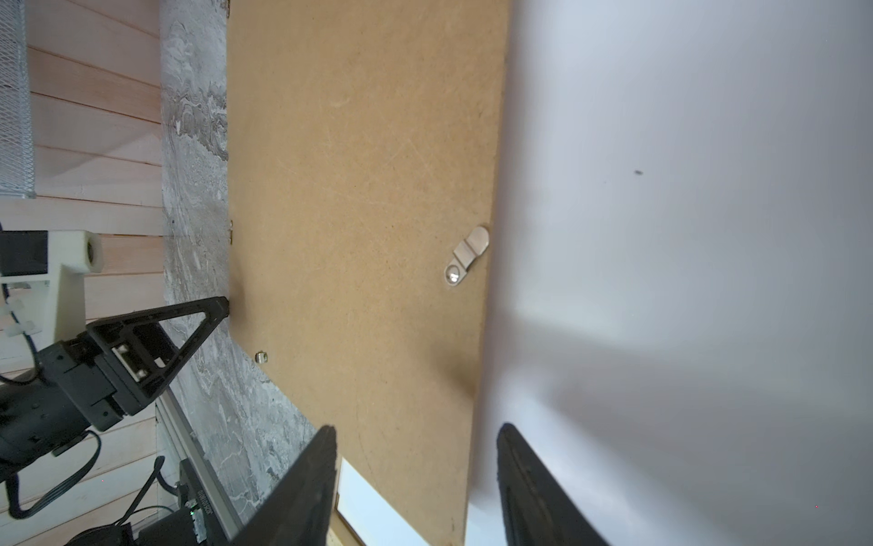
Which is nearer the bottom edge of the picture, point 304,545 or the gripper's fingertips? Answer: point 304,545
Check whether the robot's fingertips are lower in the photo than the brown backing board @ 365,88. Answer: yes
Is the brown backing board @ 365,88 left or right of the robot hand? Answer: left
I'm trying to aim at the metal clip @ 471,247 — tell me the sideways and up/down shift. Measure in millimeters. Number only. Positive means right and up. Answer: +21, +44
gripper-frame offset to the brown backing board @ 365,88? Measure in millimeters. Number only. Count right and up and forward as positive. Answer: -21, +93, +97
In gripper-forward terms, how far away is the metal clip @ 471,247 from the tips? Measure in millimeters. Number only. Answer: 40
